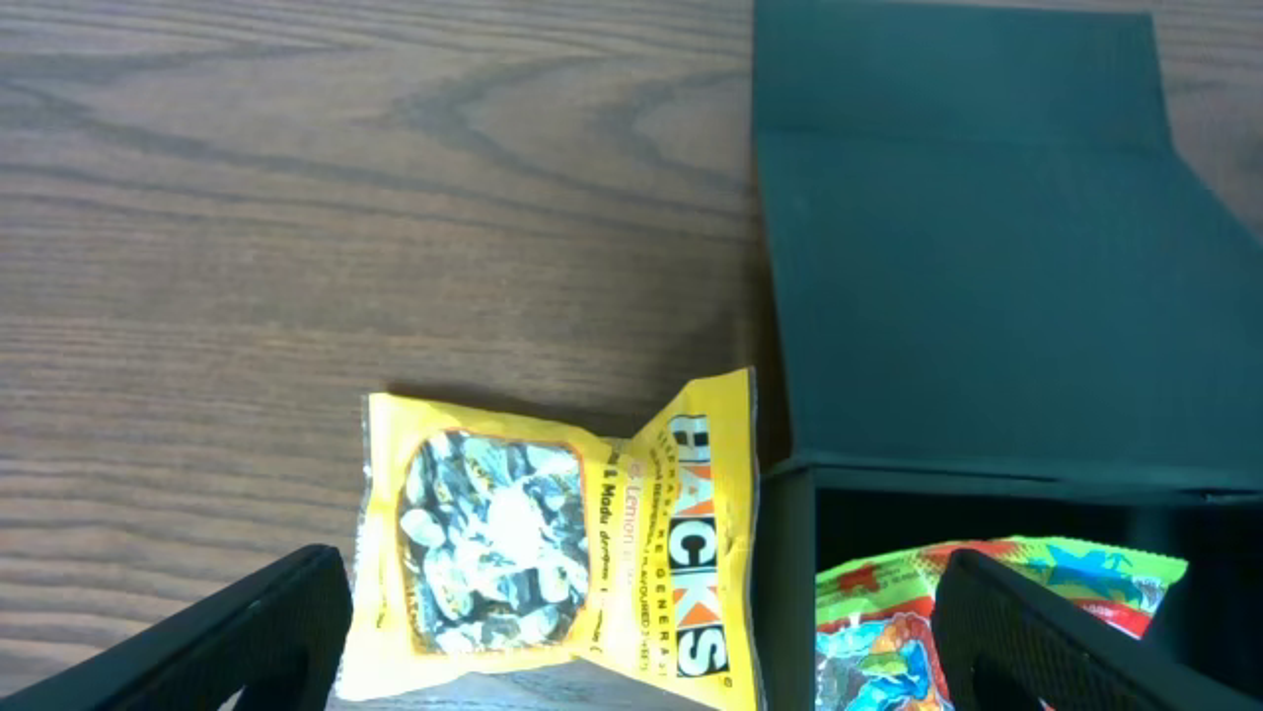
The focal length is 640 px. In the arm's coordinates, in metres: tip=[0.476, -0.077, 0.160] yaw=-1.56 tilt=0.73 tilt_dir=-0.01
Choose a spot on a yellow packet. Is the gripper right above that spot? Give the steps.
Yellow packet: pixel (555, 542)
Going straight down, the gripper lands at: (625, 558)
Error right in the image ≈ -0.025 m
Error up in the image ≈ 0.005 m
Image right, in the arm's axes = (cos(yaw), sin(yaw)) = (cos(-1.56), sin(-1.56)) = (0.011, -1.000)
Image up, in the arm's axes = (-sin(yaw), cos(yaw)) = (1.000, 0.011)
Move = error right × image right + error up × image up = -0.025 × (0.011, -1.000) + 0.005 × (1.000, 0.011) = (0.005, 0.025) m
Target = tip + move = (0.476, -0.077) + (0.005, 0.025) = (0.481, -0.052) m
Distance to move = √(0.005² + 0.025²) = 0.025 m
Lined up (within 0.02 m)? 0.025 ≥ 0.02, so no
